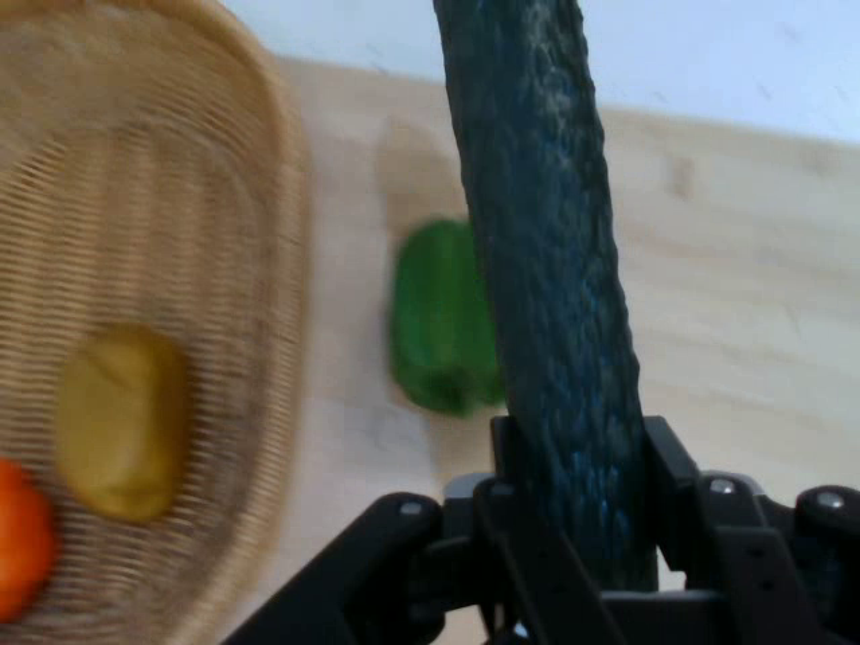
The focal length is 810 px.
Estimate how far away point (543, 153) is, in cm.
15.8
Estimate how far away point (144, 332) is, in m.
0.390
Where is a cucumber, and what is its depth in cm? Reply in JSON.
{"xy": [551, 297], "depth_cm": 15.7}
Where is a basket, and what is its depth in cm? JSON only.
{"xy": [176, 202], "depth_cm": 44.7}
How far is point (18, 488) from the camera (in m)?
0.373
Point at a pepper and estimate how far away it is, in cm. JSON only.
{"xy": [437, 324], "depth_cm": 33.9}
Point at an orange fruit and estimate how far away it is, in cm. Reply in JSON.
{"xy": [16, 556], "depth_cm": 35.9}
